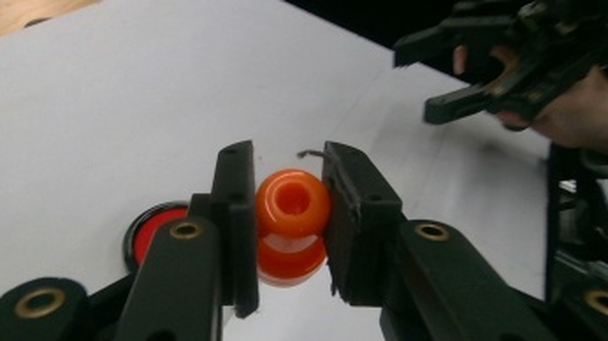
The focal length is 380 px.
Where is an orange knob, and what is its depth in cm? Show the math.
Location: (290, 194)
Edge pixels: (293, 171), (293, 283)
Apparent span = 283 - 171 = 112 px
True span: about 3.2 cm
Depth = focal length * true span / apparent span = 380 * 3.2 / 112 = 10.9 cm
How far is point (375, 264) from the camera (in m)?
0.087
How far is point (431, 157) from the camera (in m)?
0.358
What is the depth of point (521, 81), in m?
0.264
